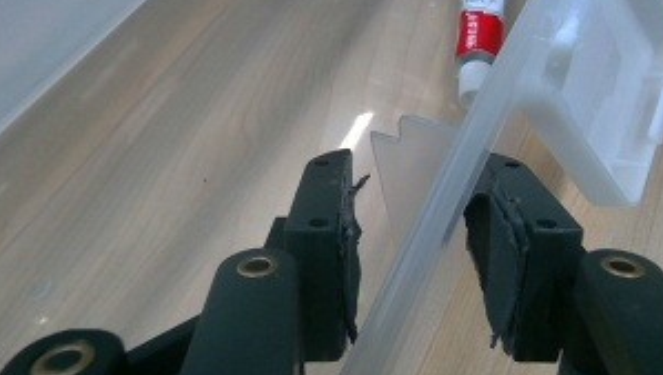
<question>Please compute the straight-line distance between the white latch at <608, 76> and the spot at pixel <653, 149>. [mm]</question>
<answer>Approximately 24 millimetres.</answer>
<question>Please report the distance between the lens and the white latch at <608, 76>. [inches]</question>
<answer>Approximately 5.0 inches.</answer>
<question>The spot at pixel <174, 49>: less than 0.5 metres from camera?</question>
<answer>Yes.</answer>
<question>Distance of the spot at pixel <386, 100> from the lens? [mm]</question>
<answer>Approximately 219 millimetres.</answer>
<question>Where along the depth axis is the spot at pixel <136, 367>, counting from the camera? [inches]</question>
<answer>Approximately 2.5 inches.</answer>
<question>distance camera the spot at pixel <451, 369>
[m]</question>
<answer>Approximately 0.155 metres.</answer>
